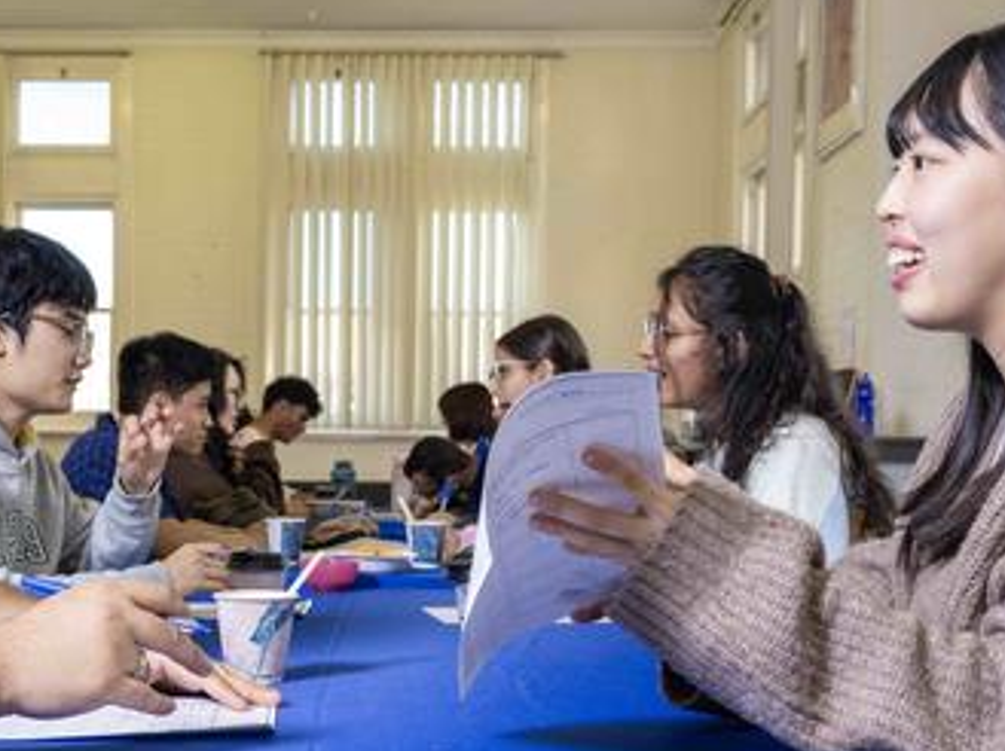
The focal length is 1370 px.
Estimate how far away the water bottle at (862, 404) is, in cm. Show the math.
Opposite edges: (865, 371), (865, 435)
Actual size ≈ 22.6 cm
Size in the image = 435 - 371 = 64 px
Distance = focal length × actual size / size in the image = 1370 × 22.6 / 64 = 483.8 cm
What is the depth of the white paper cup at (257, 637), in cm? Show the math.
Opposite edges: (260, 589), (260, 684)
Actual size ≈ 9.0 cm
Size in the image = 684 - 589 = 95 px
Distance = focal length × actual size / size in the image = 1370 × 9.0 / 95 = 129.8 cm
